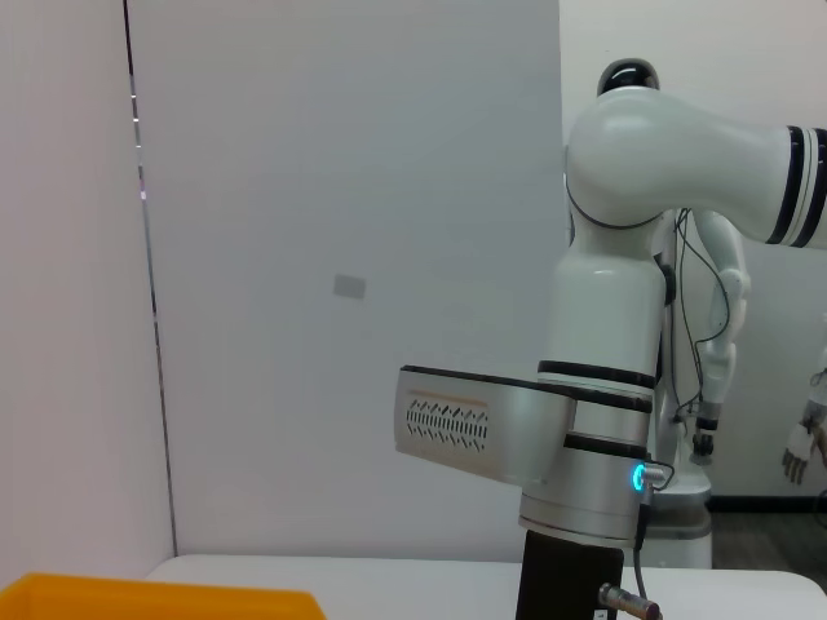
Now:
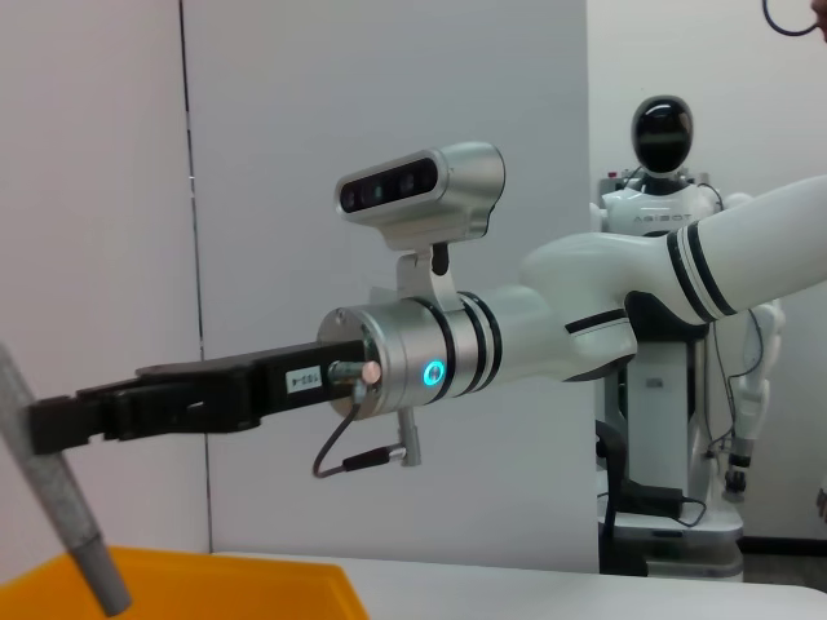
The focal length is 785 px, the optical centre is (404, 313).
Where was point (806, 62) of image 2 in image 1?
[770, 22]
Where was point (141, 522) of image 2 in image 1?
[99, 533]
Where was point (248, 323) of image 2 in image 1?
[207, 316]
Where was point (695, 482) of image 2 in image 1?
[663, 445]
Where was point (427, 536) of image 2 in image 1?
[402, 532]
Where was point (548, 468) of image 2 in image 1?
hidden
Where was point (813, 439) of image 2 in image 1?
[777, 399]
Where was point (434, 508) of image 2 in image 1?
[409, 503]
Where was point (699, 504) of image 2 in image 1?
[668, 467]
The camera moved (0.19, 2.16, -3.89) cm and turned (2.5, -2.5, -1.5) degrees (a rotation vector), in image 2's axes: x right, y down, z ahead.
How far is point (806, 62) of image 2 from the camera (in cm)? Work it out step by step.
In image 1: (770, 22)
Lens distortion: small
Without the rotation = (770, 22) rotated by (-2.5, 2.5, 1.5) degrees = (814, 65)
Disparity in x = 814 − 806 = 8 px, too small to triangulate
Depth by eye ≈ 234.3 cm
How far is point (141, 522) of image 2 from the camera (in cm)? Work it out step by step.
In image 1: (99, 533)
Lens distortion: small
Without the rotation = (99, 533) rotated by (-2.5, 2.5, 1.5) degrees = (128, 559)
Disparity in y = 559 − 522 = 37 px
Pixels from centre = 559 − 313 = 246 px
Depth = (focal length × move down − pixels from centre × move ahead) ÷ disparity = (785 × 2.16 − 246 × (-3.89)) ÷ 37 = (1695.6 − (-956.94)) ÷ 37 = 2652.54 ÷ 37 = 71.7 cm
